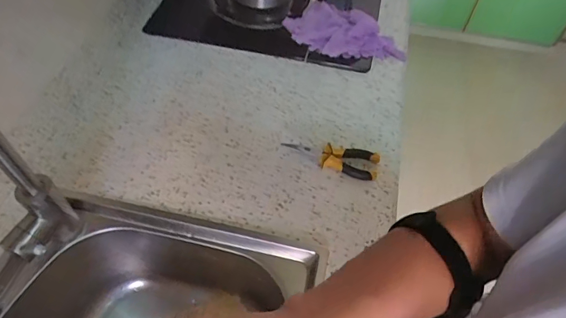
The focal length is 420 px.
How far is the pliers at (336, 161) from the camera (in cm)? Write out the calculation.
Edge pixels: (289, 143), (374, 164)
True span across the line of sight ≈ 14.2 cm
Span in pixels = √((374 − 289)² + (164 − 143)²) = 88 px
Distance from the camera = focal length × true span / span in pixels = 420 × 14.2 / 88 = 67.8 cm
